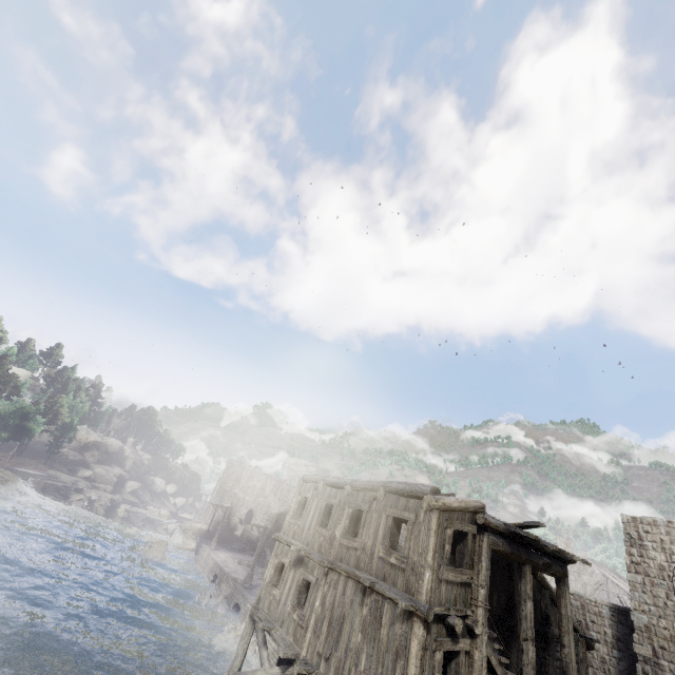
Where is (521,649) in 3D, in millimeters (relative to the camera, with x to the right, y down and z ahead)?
(5585, 9458, 10242)

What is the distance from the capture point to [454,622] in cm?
878

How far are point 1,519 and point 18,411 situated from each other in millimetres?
29552

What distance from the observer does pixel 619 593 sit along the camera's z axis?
43219 mm

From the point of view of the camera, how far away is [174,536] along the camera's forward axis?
5228 centimetres

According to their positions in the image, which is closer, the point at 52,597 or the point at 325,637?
the point at 325,637

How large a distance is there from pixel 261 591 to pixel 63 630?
13016mm

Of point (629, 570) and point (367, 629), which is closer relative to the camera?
point (367, 629)

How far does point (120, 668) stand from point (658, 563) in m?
27.8

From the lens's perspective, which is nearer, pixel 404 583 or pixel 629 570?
pixel 404 583

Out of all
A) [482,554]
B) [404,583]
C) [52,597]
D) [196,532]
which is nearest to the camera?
[404,583]

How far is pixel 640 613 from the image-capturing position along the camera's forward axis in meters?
17.3

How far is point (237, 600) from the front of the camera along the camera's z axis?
89.2 ft

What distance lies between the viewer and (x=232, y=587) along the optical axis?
3119 centimetres

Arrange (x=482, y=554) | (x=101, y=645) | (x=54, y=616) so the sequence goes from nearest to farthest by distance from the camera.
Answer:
(x=482, y=554) → (x=101, y=645) → (x=54, y=616)

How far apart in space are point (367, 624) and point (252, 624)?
7.59 meters

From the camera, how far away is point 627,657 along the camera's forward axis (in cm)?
1789

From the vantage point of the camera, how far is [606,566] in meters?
48.8

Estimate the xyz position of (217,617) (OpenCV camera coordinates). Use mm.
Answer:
(-9083, 21248, 25609)

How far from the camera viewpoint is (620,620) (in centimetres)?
1872

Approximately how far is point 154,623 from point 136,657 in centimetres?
496

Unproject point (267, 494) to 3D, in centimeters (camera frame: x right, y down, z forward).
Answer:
(-1530, 3417, 7362)

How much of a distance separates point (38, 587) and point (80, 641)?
787 centimetres
